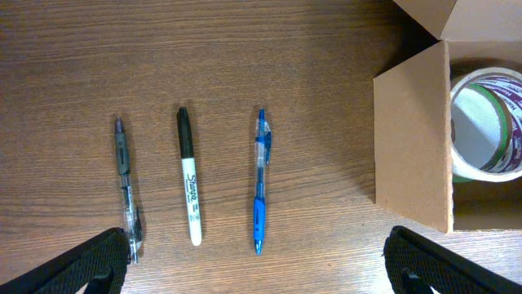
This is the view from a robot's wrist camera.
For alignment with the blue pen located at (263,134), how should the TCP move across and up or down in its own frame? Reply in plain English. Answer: The in-plane displacement from the gripper axis to the blue pen located at (263,134) amounts to 0.3 cm to the right and 3.2 cm down.
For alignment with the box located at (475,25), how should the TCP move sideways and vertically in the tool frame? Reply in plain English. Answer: 14.7 cm to the right and 6.8 cm up should do it.
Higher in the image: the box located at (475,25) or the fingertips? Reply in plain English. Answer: In the image, the box located at (475,25) appears higher than the fingertips.
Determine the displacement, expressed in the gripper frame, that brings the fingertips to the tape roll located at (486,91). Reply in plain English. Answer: 19.7 cm to the right, 1.6 cm up and 15.7 cm forward, gripper frame.
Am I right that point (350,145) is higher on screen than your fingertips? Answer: Yes.
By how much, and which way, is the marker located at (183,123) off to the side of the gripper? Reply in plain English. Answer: 7.5 cm to the left.
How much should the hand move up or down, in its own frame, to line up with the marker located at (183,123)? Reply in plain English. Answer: The gripper's vertical error to the marker located at (183,123), expressed in its own frame, is 2.1 cm down.
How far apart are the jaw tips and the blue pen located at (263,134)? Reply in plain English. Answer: It measures 17.6 cm.
